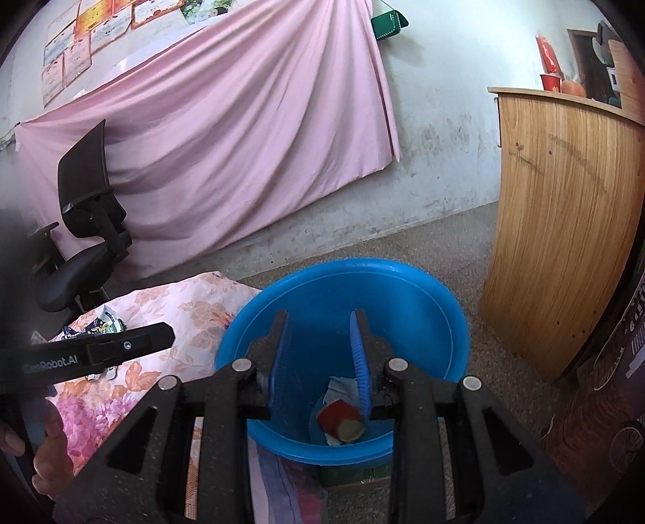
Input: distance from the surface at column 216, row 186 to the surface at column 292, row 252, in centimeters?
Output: They're about 49 centimeters apart.
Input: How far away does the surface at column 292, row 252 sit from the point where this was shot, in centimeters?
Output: Approximately 122 centimeters.
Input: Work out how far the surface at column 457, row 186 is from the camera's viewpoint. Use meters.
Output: The depth is 1.26 meters.
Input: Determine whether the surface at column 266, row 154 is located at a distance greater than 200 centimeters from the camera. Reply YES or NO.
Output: NO
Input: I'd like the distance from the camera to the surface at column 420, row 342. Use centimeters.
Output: Estimated at 29 centimeters.
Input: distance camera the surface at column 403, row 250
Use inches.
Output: That's 45 inches.
